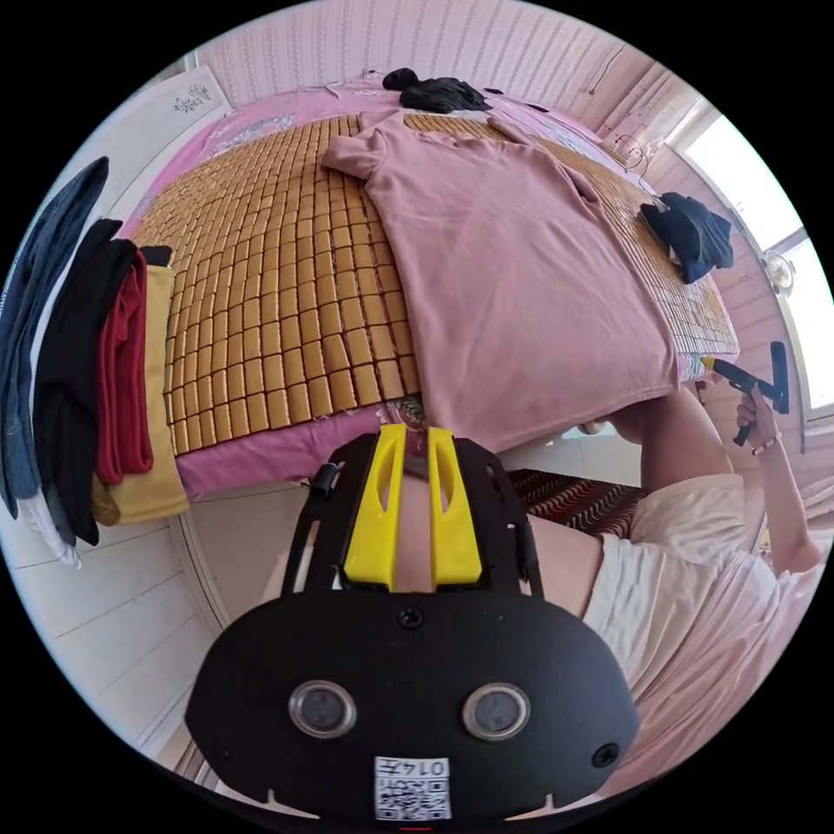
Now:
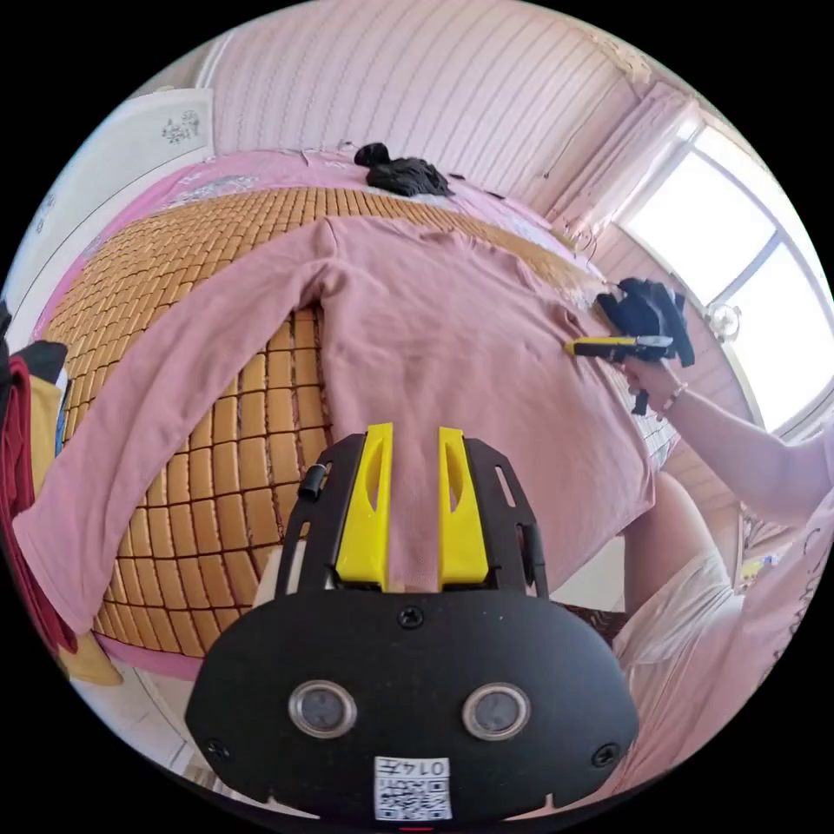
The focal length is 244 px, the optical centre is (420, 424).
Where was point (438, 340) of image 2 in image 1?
[470, 212]
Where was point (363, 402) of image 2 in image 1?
[414, 246]
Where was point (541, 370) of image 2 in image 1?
[563, 243]
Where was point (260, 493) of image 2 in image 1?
[340, 299]
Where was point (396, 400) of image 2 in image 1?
[438, 245]
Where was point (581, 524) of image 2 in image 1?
[594, 363]
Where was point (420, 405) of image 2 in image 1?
[455, 250]
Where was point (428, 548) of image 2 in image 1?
[459, 338]
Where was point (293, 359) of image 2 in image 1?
[360, 225]
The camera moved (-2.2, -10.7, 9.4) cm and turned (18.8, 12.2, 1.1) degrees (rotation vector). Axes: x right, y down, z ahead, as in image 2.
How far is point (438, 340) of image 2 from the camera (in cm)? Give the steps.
Same point in image 1: (470, 212)
Lens distortion: too large to triangulate
Depth by eye ≈ 28.5 cm
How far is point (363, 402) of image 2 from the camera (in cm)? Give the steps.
Same point in image 1: (414, 246)
Lens distortion: too large to triangulate
Depth by eye ≈ 21.5 cm
